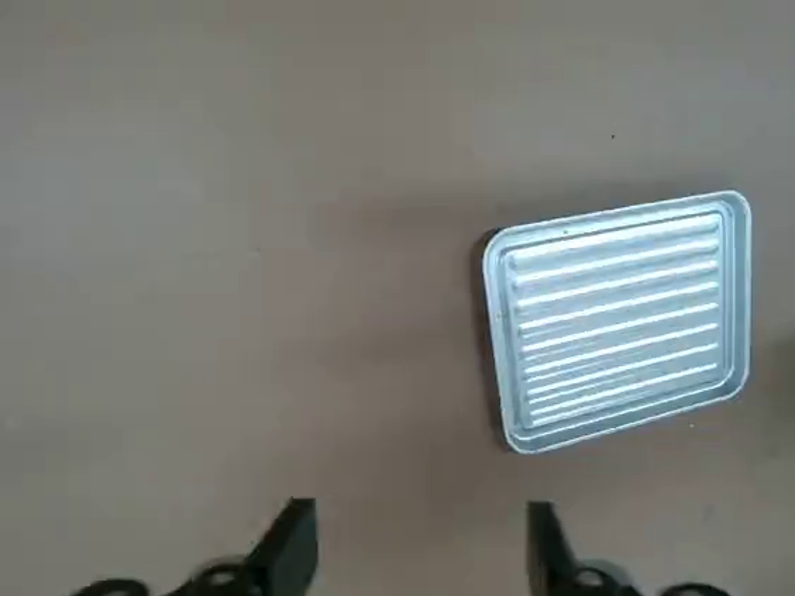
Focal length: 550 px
The off-center distance of the silver tray seen at (622, 306) from the gripper centerline is 15.2 cm to the right.
According to the wrist camera, the silver tray seen at (622, 306) sits relative to the claw's center line at 4.3 cm up.
The approach-axis offset between the TCP and the silver tray seen at (622, 306) is 34.0 cm.
